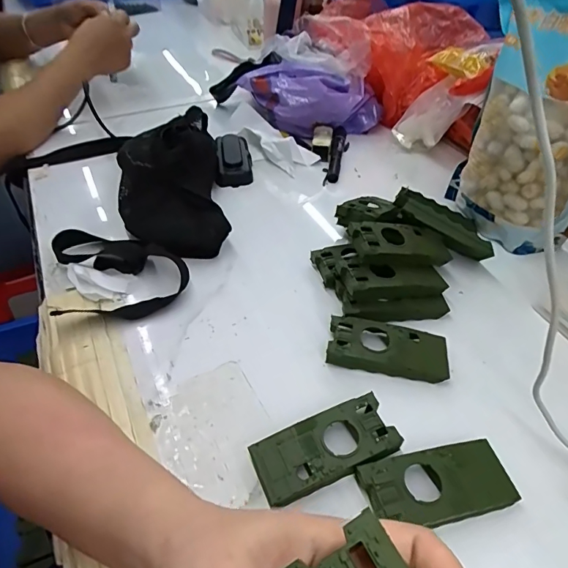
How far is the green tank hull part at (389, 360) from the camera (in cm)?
38.7
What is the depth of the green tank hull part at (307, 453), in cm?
32.2
